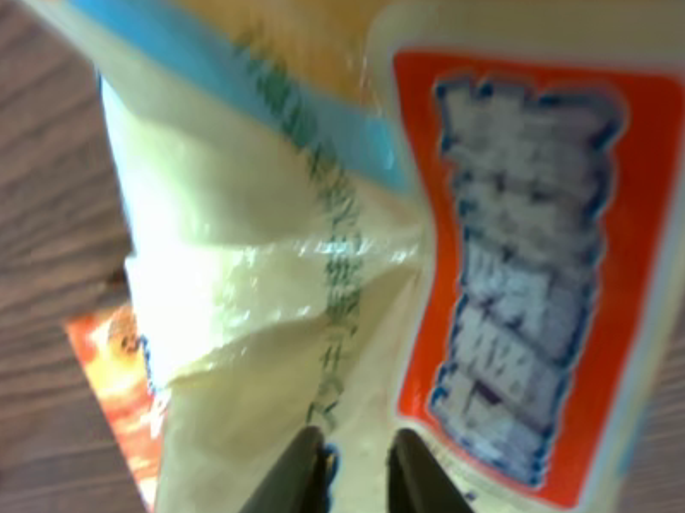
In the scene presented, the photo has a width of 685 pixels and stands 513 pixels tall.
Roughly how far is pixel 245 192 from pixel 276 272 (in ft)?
0.067

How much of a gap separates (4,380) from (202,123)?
12.5cm

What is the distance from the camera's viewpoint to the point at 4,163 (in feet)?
0.478

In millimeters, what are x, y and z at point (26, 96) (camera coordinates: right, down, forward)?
(-77, -39, 136)

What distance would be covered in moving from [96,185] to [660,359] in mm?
158

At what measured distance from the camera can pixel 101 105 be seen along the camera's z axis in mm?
135

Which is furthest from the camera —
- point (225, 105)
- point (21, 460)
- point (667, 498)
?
point (21, 460)

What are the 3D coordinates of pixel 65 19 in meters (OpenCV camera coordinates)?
(-0.061, -0.052, 0.123)

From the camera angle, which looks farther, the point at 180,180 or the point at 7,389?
the point at 7,389

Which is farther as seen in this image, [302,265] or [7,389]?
[7,389]

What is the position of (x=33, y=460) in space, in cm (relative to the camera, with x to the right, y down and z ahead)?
(-11.3, 7.5, 20.5)

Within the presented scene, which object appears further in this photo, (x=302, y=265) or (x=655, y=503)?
(x=655, y=503)

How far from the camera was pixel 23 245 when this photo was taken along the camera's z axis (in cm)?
15.8

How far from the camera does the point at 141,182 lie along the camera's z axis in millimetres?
133

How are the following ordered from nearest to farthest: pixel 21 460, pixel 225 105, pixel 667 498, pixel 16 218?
pixel 225 105
pixel 16 218
pixel 667 498
pixel 21 460

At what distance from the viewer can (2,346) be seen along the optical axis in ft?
0.583

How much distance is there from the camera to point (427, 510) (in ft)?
0.213

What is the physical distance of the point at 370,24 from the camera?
0.110 meters

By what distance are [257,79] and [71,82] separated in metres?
0.050

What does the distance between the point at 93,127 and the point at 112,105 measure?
1.1 centimetres

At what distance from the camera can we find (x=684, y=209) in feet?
0.420

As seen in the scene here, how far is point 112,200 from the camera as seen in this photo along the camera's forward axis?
0.147 meters

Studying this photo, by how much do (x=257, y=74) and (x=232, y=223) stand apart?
0.035m
